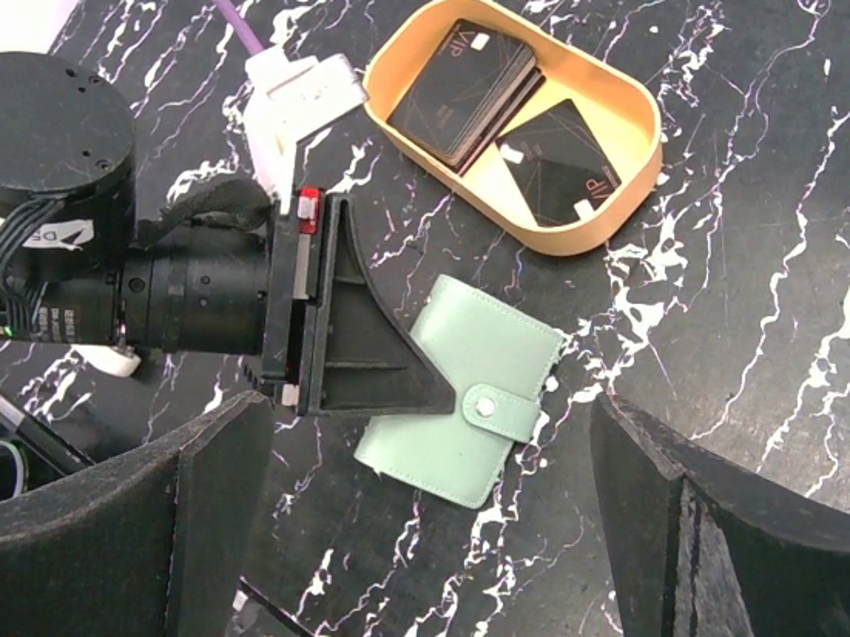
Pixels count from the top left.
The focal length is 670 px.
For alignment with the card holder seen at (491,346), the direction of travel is right.
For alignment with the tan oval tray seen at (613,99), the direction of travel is right.
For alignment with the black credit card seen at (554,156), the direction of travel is right.
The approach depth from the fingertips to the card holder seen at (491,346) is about 13.3 cm.
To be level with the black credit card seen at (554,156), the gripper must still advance 25.5 cm.
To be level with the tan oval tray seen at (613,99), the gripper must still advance 26.8 cm.
